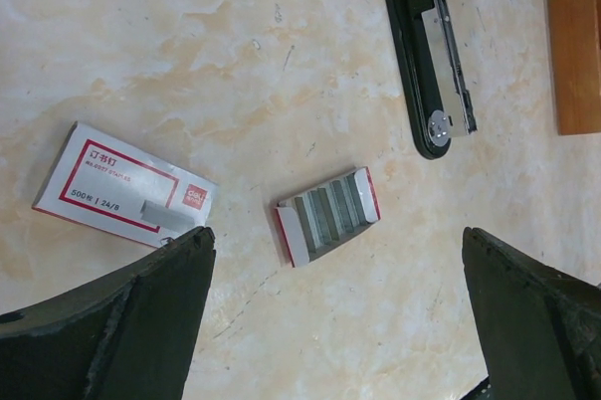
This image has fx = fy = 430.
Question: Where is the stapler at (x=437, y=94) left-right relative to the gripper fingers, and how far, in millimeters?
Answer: Right: 76 millimeters

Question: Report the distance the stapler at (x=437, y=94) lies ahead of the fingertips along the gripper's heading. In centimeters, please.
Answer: 18.3 centimeters

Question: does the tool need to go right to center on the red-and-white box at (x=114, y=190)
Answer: No

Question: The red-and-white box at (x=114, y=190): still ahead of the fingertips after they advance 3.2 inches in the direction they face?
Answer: No

